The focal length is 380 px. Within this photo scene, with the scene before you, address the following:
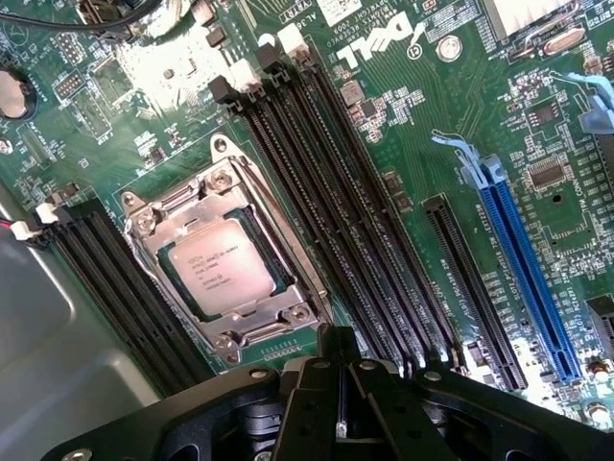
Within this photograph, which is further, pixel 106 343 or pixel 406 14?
pixel 106 343

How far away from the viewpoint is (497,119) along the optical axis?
13.3 cm

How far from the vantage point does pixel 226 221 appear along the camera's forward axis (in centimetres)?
16.3

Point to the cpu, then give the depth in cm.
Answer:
[227, 268], 17.1 cm

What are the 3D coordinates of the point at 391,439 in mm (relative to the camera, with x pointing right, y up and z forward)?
(16, -39, 72)

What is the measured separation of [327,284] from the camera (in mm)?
171

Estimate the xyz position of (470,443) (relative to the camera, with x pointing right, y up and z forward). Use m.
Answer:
(0.040, -0.051, 0.091)

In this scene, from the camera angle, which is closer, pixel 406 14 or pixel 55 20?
pixel 406 14

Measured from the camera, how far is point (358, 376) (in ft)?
0.336

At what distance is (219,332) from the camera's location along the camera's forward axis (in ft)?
0.617

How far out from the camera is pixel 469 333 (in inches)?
6.49

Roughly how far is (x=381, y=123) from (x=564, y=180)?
6.9 cm

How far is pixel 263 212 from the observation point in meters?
0.161

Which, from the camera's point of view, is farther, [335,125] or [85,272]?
[85,272]

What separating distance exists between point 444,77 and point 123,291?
0.180m

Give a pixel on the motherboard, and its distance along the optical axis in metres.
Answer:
(402, 107), 0.139 metres

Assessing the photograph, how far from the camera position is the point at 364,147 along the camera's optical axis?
14.6 cm

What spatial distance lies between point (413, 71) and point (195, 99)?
87mm

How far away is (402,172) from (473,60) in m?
0.045
